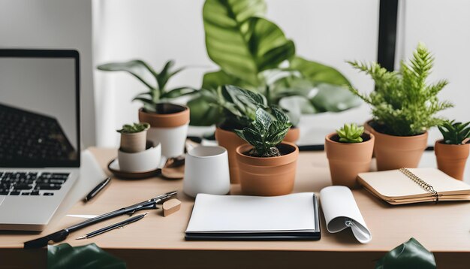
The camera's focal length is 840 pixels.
measured depth of the open notebook at <254, 218> (m) = 1.4
deeper of the plant pot saucer and the notebook cover at <263, 234> = plant pot saucer
closer: the pen at <97, 219> or the point at <257, 31> = pen at <97, 219>
distance from the black pen at <112, 227> to the point at <257, 31> (m) = 0.6
